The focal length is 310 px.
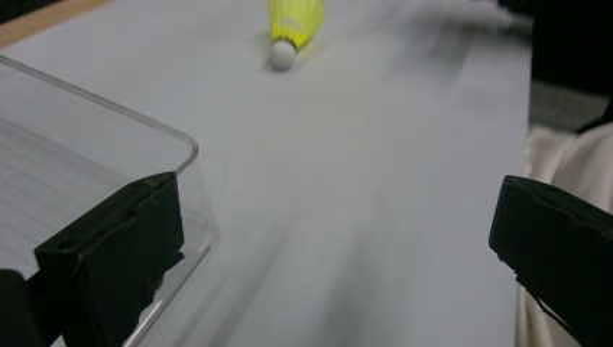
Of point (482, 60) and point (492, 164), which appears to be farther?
point (482, 60)

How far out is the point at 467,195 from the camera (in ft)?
0.77

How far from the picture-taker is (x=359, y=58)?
1.132 ft

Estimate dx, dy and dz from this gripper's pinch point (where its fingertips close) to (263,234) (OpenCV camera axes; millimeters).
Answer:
(-38, 32, 91)

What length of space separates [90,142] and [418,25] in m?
0.39

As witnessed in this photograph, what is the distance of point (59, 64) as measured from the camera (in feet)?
1.00

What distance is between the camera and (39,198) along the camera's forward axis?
0.21 meters

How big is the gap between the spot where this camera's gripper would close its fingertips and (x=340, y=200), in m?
0.11

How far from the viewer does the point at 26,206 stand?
20.7 cm

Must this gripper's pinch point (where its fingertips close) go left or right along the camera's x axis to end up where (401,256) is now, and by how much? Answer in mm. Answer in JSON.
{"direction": "right", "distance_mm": 51}

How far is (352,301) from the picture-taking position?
0.597 feet

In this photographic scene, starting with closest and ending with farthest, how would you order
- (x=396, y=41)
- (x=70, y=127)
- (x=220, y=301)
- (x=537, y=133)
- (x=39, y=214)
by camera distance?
1. (x=220, y=301)
2. (x=39, y=214)
3. (x=70, y=127)
4. (x=537, y=133)
5. (x=396, y=41)

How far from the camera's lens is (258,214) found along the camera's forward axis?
0.702 ft

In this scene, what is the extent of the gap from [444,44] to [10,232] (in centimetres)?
43.6

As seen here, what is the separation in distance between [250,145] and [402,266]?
14.5cm

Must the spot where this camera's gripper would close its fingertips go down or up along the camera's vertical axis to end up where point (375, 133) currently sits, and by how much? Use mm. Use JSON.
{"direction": "up", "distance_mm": 42}

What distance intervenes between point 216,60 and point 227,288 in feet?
0.79

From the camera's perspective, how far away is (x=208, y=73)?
311mm

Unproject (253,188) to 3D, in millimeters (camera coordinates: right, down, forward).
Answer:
(-38, 11, 227)

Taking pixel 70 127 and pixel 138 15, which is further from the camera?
pixel 138 15

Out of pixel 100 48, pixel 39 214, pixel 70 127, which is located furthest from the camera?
pixel 100 48

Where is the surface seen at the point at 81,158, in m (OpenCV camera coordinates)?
(-0.170, -0.012, 0.235)

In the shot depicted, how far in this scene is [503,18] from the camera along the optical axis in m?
0.42

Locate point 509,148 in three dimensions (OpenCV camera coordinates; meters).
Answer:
(0.174, -0.022, 0.268)

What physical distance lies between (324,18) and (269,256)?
0.33m

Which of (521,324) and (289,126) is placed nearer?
(521,324)

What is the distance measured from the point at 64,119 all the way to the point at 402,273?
11.43 inches
